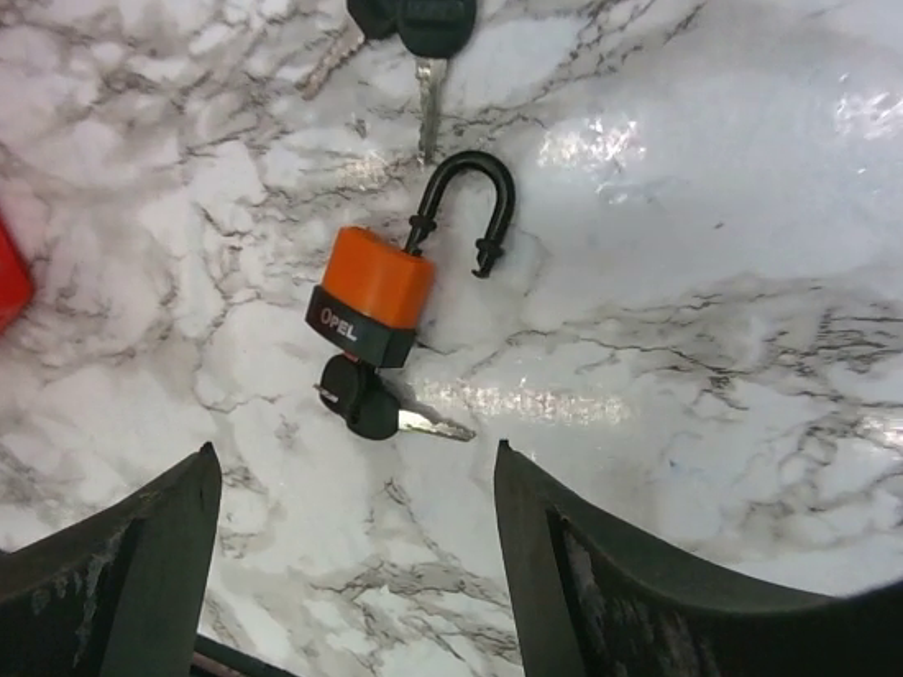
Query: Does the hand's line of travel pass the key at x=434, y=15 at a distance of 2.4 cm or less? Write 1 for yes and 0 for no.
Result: 0
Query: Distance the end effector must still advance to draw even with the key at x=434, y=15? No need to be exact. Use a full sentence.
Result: The key at x=434, y=15 lies ahead of the gripper tips, along the gripper axis, by 15 cm.
